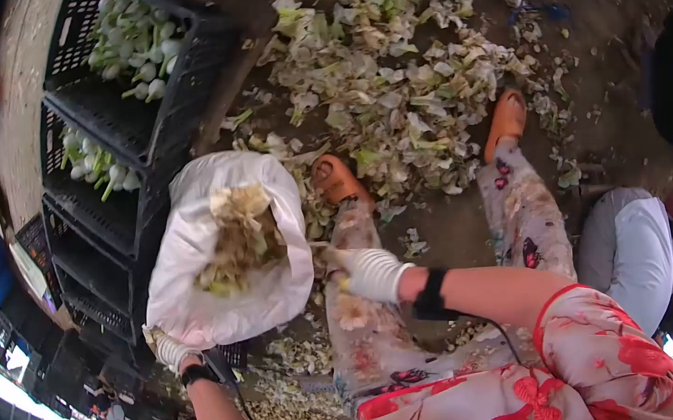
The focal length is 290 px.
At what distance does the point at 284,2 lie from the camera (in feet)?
1.587

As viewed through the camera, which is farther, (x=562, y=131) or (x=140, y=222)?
(x=562, y=131)

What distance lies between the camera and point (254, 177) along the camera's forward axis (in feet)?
2.076

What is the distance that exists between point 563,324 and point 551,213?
36.2 centimetres

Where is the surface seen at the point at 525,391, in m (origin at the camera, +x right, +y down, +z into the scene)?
(0.138, 0.141, 0.148)

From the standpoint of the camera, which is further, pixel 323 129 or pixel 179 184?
pixel 323 129

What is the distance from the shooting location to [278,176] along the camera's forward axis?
2.138 feet

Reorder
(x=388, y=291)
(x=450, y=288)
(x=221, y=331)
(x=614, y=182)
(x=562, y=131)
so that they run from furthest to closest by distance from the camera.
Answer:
(x=614, y=182), (x=562, y=131), (x=221, y=331), (x=388, y=291), (x=450, y=288)

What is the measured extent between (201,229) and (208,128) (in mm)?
314

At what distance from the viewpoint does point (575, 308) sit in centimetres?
18.1

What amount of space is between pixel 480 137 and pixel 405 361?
66.6cm

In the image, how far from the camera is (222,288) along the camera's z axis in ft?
2.203

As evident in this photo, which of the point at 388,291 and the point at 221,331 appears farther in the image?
the point at 221,331

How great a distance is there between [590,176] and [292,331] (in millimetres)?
1544

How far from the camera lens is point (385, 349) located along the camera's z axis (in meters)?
0.442

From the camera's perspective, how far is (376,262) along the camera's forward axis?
38.6cm

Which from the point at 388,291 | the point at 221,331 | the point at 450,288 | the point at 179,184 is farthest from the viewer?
the point at 179,184

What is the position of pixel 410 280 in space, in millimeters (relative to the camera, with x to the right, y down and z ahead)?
(98, 94, 363)

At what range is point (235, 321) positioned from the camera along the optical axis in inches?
20.72

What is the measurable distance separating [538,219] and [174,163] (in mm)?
826

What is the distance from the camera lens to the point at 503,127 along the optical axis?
0.697 meters

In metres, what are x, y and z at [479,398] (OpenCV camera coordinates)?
(0.111, 0.156, 0.173)

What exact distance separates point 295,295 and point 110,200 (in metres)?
0.601
